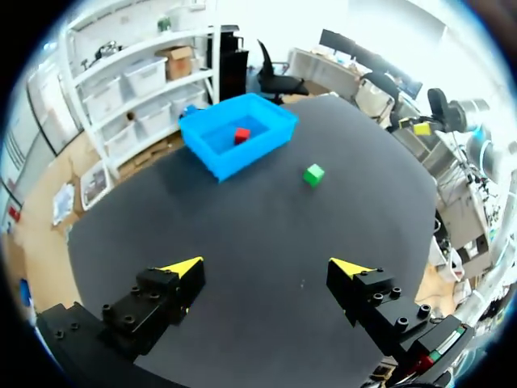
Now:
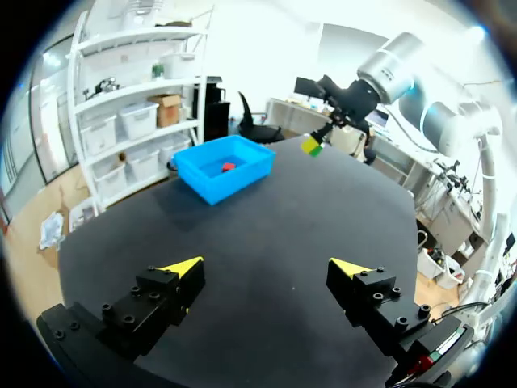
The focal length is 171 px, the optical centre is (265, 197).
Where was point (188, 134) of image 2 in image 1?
[202, 84]
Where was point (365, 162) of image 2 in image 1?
[389, 128]
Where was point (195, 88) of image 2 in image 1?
[209, 38]
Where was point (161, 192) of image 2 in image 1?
[166, 166]
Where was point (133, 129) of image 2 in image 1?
[140, 87]
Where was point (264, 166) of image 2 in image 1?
[282, 134]
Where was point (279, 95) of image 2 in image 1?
[302, 46]
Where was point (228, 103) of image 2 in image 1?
[246, 52]
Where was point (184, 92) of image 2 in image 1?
[196, 42]
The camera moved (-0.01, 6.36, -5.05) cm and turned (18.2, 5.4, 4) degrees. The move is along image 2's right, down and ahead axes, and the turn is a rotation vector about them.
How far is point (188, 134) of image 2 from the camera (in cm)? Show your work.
Match in image 1: (202, 84)
Lens distortion: too large to triangulate
Depth ≈ 160.3 cm
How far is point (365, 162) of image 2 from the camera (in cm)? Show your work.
Match in image 1: (389, 128)
Lens distortion: too large to triangulate
Depth ≈ 205.4 cm
